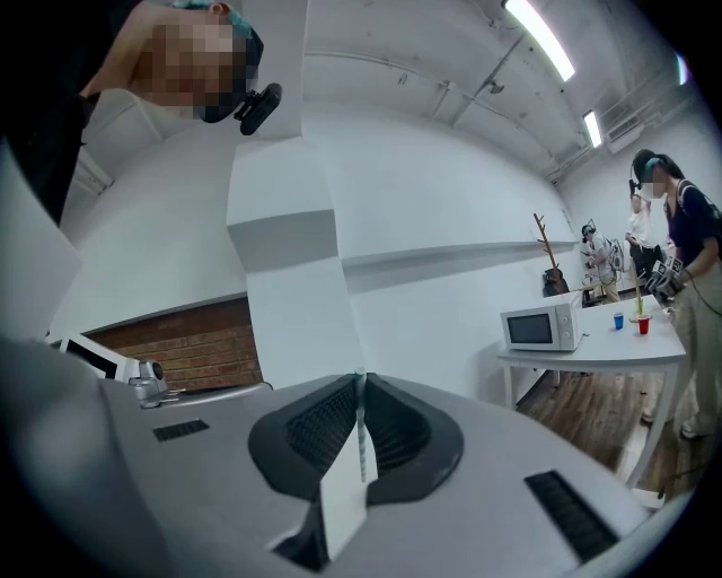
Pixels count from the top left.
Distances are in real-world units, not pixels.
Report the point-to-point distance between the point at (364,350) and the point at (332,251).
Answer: 49.8 cm
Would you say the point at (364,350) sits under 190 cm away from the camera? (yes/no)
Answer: Yes
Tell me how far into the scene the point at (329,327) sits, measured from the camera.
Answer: 63.7 cm
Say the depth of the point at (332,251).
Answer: 68.0 cm
